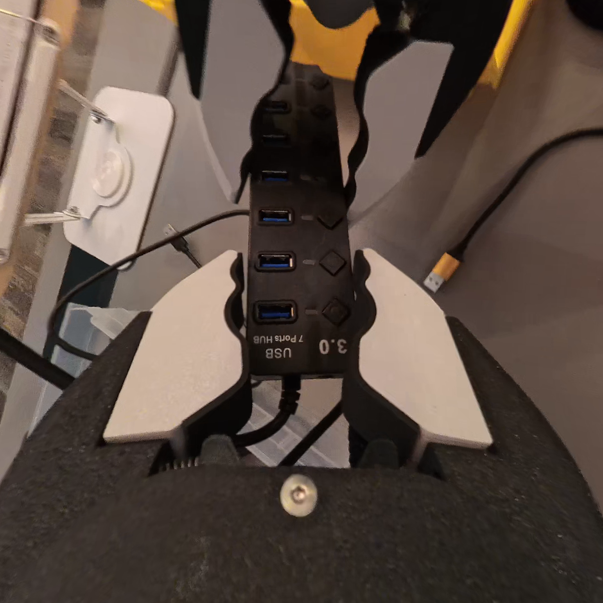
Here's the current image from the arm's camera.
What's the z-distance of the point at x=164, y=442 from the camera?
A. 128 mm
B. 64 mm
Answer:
B
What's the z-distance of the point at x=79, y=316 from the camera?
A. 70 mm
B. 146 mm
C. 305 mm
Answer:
C
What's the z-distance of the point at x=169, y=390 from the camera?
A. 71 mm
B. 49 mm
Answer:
A
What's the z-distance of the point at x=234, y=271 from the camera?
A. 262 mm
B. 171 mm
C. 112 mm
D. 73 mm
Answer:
C
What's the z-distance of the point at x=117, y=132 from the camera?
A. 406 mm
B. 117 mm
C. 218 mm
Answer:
A
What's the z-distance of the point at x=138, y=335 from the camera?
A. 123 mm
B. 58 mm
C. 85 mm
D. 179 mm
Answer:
C
